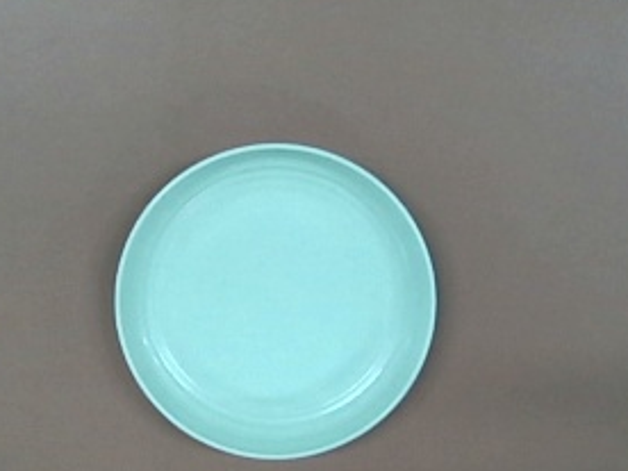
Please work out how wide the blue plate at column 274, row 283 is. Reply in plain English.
Roughly 19.7 cm.
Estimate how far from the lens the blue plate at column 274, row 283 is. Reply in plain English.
It's about 56.1 cm away.
